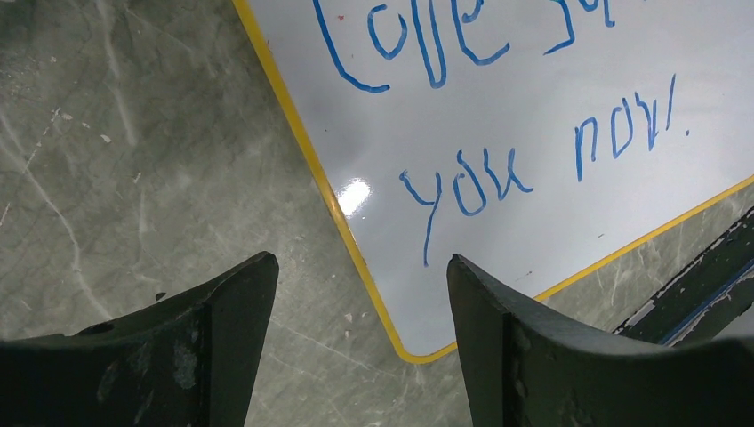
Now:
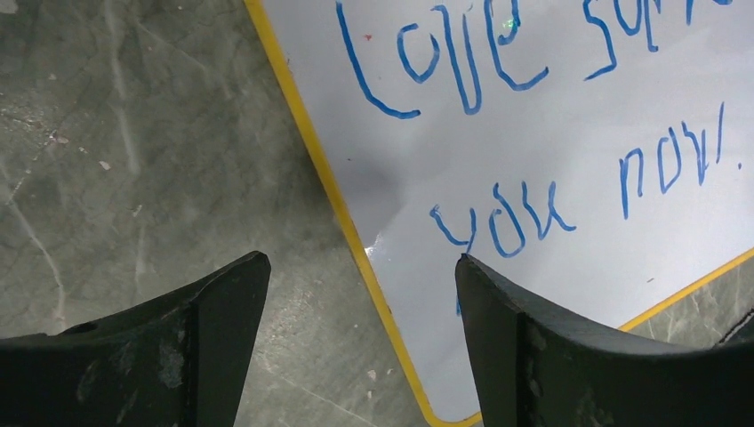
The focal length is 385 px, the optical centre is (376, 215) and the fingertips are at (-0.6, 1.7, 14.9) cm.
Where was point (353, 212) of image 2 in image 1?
[330, 178]
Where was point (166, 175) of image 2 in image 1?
[161, 147]
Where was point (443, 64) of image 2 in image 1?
[410, 42]
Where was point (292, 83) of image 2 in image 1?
[272, 61]
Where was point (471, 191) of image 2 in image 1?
[437, 157]
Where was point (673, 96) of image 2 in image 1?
[627, 67]
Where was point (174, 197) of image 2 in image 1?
[169, 165]
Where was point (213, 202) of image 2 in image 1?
[204, 170]
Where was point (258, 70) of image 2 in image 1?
[238, 51]
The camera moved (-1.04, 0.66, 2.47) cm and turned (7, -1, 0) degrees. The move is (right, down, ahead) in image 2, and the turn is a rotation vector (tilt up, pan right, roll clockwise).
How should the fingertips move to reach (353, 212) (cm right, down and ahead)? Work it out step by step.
In image 1: (330, 178)
Lens distortion: small
Corrected for the turn = (330, 178) rotated by (-7, 1, 0) degrees = (337, 225)
Shift in x = 337 − 353 = -16 px
Pixels from centre = 337 − 376 = -39 px
Depth = (focal length × move right − pixels from centre × move ahead) / shift = (385 × (-1.04) − (-39) × 2.47) / (-16) = (-400.4 − (-96.33)) / (-16) = -304.07 / (-16) = 19.0 cm
Right of the camera = (x − centre x) × depth / focal length = (353 − 376) × 19.0 / 385 = -1.1 cm
Down from the camera = (y − centre y) × depth / focal length = (212 − 215) × 19.0 / 385 = -0.1 cm
From the fingertips = (right, down, depth) − fingertips = (-1.1, -0.1, 19.0) − (-0.6, 1.7, 14.9) = (-0.5, -1.8, 4.1) cm
If I closed now, would that point be between the fingertips? no
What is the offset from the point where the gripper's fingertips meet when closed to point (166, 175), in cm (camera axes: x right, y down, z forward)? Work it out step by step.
In image 1: (161, 147)
Lens distortion: small
Corrected for the turn = (161, 147) rotated by (-7, 1, 0) degrees = (173, 195)
Shift in y = 195 − 175 = 20 px
Pixels from centre = 195 − 215 = -20 px
Depth = (focal length × move down − pixels from centre × move ahead) / shift = (385 × 0.66 − (-20) × 2.47) / 20 = (254.1 − (-49.4)) / 20 = 303.5 / 20 = 15.2 cm
Right of the camera = (x − centre x) × depth / focal length = (166 − 376) × 15.2 / 385 = -8.3 cm
Down from the camera = (y − centre y) × depth / focal length = (175 − 215) × 15.2 / 385 = -1.6 cm
From the fingertips = (right, down, depth) − fingertips = (-8.3, -1.6, 15.2) − (-0.6, 1.7, 14.9) = (-7.7, -3.3, 0.3) cm
If I closed now, would that point be between the fingertips? no
